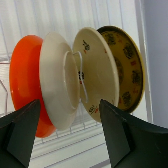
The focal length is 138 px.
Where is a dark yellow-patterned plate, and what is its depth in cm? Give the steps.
Position in the image: (128, 59)
Opposite edges: (114, 26), (136, 107)
Span in pixels = sqrt((136 - 114)^2 + (107 - 26)^2) = 84 px
True span ≈ 12.1 cm
Distance from the camera = focal length * true span / span in pixels = 138 * 12.1 / 84 = 19.9 cm
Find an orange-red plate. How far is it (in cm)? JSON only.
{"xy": [22, 88], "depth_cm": 14.6}
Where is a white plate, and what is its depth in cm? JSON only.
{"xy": [58, 88], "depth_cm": 16.0}
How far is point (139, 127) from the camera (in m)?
0.07
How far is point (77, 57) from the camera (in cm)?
25.6
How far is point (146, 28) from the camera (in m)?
0.39
